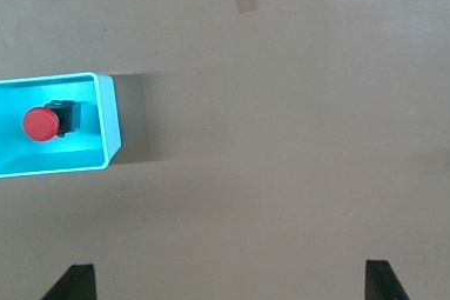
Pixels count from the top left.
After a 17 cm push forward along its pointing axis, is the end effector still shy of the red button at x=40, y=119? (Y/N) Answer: Y
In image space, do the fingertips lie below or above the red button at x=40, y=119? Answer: below
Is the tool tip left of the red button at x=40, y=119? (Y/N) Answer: N
